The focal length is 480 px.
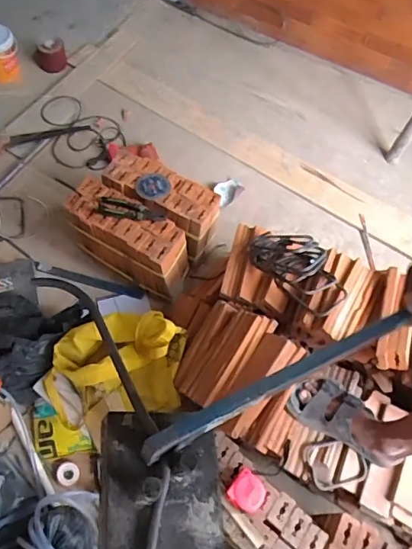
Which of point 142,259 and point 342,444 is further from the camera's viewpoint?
point 142,259

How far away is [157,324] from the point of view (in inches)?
45.92

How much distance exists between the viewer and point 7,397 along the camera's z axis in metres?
1.185

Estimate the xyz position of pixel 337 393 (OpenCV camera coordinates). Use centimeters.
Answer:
(28.8, 25.8, 111.8)

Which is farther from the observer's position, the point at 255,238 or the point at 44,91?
the point at 44,91

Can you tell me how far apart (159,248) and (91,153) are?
599 mm

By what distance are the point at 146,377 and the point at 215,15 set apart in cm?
162.1

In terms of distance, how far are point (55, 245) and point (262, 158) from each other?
2.628 feet

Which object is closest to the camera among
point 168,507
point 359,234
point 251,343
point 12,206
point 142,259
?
point 168,507

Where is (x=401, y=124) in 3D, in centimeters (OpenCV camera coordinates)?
(73.5, -57.0, 182.4)

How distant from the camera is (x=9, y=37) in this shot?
5.530 feet

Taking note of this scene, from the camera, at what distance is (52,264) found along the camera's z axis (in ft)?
4.759

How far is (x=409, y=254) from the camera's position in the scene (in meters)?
1.572

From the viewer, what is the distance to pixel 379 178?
1.731 meters

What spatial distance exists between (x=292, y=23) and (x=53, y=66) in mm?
978

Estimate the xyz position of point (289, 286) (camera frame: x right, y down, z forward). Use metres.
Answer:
(0.194, 0.024, 1.154)

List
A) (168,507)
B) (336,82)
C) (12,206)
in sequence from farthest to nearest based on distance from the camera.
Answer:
(336,82) → (12,206) → (168,507)

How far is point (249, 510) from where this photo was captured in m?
0.970

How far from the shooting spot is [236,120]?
5.848ft

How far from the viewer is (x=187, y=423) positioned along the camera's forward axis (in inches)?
13.11

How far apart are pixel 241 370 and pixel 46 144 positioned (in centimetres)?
105.5

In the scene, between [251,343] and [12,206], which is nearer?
[251,343]

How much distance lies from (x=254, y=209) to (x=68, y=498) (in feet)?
3.296
